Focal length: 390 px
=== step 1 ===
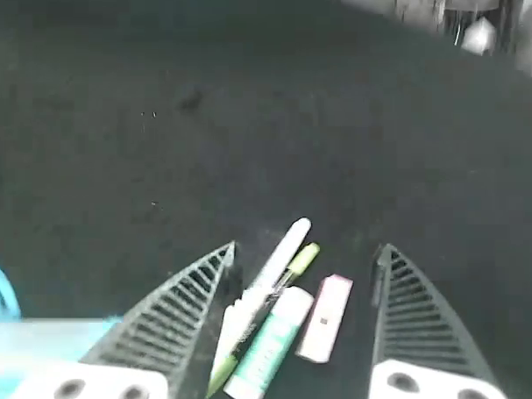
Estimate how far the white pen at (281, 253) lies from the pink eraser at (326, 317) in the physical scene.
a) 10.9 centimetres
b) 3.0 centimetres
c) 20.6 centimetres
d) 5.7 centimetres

d

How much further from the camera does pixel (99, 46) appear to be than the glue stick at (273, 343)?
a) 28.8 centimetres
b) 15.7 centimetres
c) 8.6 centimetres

c

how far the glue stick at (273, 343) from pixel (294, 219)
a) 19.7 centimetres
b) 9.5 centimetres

b

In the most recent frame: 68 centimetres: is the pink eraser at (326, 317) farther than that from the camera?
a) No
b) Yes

a

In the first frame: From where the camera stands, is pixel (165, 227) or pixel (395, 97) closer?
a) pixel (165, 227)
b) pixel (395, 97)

a

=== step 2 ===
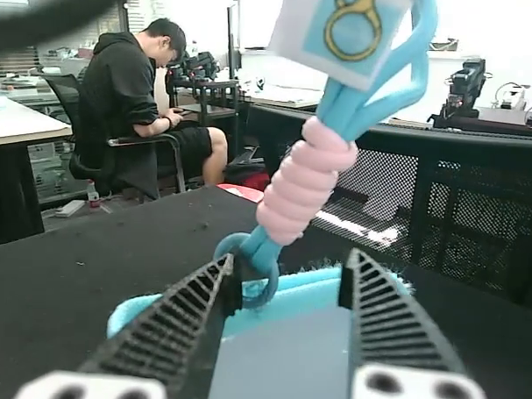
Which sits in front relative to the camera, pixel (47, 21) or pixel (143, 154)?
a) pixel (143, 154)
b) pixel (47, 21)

a

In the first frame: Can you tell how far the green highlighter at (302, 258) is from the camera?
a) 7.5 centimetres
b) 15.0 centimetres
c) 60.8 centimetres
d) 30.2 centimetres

d

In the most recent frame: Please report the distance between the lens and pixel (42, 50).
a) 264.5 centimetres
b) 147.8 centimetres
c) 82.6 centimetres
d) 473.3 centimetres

a

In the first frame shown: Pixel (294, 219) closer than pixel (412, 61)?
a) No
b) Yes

b

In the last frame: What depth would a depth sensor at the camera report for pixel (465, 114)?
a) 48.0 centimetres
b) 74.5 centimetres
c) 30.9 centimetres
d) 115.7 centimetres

d

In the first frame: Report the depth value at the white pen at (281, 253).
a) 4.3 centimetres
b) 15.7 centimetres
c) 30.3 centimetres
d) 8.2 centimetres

c

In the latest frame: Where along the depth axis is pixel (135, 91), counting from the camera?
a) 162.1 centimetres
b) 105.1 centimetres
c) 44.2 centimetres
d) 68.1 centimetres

a

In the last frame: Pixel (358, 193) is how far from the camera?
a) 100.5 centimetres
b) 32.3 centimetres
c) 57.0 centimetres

c

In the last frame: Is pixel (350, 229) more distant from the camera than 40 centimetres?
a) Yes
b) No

a

